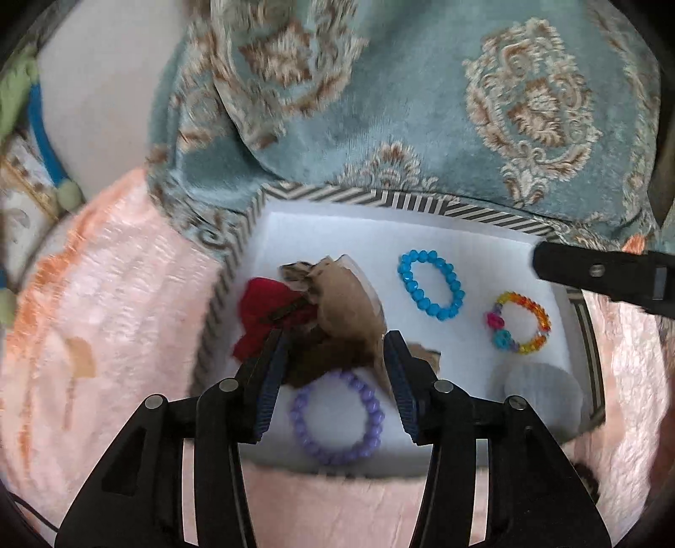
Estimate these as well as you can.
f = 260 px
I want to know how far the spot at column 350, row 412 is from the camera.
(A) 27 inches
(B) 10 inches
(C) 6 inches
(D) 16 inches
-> C
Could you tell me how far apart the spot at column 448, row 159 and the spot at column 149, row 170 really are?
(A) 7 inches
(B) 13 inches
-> B
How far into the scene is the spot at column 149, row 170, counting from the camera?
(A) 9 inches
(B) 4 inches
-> A
